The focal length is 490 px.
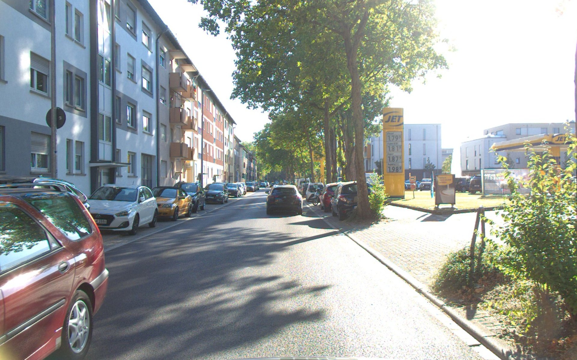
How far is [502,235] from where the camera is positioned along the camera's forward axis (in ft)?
16.7

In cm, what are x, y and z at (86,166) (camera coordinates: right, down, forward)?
(-960, -45, 2255)

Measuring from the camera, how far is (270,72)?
97.5 ft

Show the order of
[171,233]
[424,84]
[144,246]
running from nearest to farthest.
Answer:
[144,246]
[171,233]
[424,84]

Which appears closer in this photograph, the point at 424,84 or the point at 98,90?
the point at 424,84

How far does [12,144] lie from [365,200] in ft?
40.9

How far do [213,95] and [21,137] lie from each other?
47.3m

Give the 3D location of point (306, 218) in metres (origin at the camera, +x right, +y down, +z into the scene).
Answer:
(0.58, 1.73, 21.11)

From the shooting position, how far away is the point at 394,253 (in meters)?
10.5

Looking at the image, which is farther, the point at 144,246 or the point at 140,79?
the point at 140,79

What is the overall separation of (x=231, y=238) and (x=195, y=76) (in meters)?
41.8

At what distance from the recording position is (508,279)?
20.9 feet

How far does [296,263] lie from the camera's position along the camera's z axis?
9.15 meters

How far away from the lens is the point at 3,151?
15973 mm

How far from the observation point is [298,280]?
7689mm

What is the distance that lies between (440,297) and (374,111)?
39.6 m

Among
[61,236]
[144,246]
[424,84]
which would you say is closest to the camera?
[61,236]

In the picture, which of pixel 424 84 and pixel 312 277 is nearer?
pixel 312 277

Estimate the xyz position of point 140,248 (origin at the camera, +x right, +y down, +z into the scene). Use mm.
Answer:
(-3689, 1649, 11751)

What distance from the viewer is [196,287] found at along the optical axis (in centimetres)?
707

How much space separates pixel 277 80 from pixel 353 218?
13535 millimetres

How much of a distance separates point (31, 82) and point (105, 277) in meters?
15.7

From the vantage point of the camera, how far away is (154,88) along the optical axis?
3475cm
